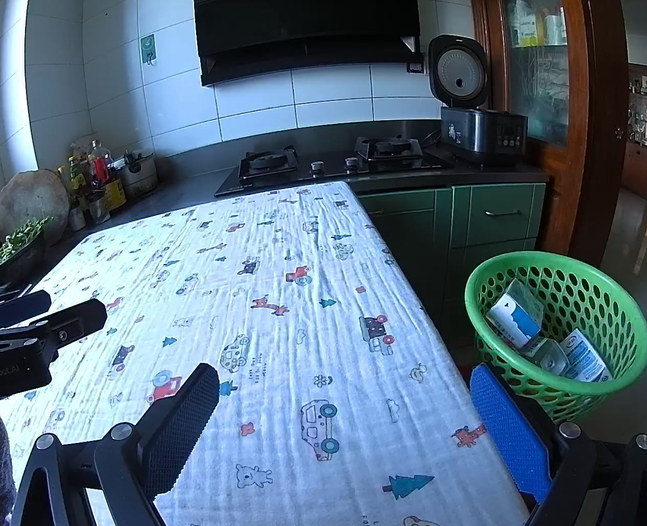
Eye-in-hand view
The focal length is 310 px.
[request] which of the spot at pixel (460, 264) and the basket @ (598, 283) does the camera see from farther away
[reply] The spot at pixel (460, 264) is more distant.
[request] Estimate the true distance between the spot at pixel (231, 67) and the basket @ (598, 283). In centimetres, please.
[reply] The distance is about 133.0 cm.
[request] Depth-wise, which is further back, the spot at pixel (173, 336) or the spot at pixel (393, 159)?
[reply] The spot at pixel (393, 159) sits farther back.
[request] From the camera's viewpoint, is the spot at pixel (493, 158) closer in than the spot at pixel (159, 139)? (Y/N)
[reply] Y
[request] What's the depth to the spot at pixel (386, 382) (centimetres)?
[reply] Estimated at 23.9 cm.
[request] Depth to the spot at pixel (231, 67), please. In centimetres, please.
[reply] 103.9 cm, roughly.
